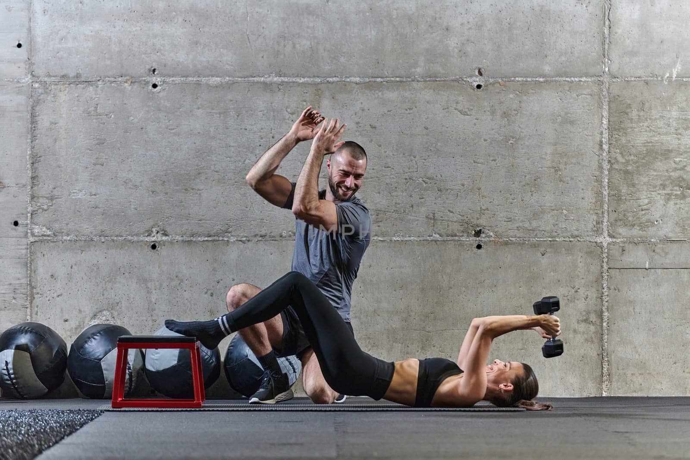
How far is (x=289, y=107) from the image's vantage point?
13.5ft

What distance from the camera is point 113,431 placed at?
7.68ft

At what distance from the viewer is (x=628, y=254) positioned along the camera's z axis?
407 cm

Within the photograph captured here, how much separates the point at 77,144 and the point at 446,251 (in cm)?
254

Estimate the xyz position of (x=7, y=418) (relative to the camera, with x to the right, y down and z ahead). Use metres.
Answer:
(-1.40, 0.78, 2.59)

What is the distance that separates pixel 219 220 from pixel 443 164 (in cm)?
152

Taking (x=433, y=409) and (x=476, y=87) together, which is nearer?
(x=433, y=409)

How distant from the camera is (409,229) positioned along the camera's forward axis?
4.08 metres

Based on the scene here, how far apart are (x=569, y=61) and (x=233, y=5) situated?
2.26 m

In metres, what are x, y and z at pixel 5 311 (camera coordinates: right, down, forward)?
(-2.21, 0.53, 4.06)

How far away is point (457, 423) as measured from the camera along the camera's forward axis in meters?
2.59

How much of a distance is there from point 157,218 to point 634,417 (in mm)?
2988

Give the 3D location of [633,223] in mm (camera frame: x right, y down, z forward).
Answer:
(1893, -45, 4094)

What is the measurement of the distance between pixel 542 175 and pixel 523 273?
662 mm

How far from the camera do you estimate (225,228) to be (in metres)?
4.09

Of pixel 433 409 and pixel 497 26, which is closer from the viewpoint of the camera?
pixel 433 409

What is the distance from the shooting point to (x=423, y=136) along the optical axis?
4113 millimetres

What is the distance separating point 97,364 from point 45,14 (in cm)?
239

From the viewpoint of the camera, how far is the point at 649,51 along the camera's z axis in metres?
4.14

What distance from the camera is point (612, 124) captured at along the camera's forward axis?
4125 millimetres
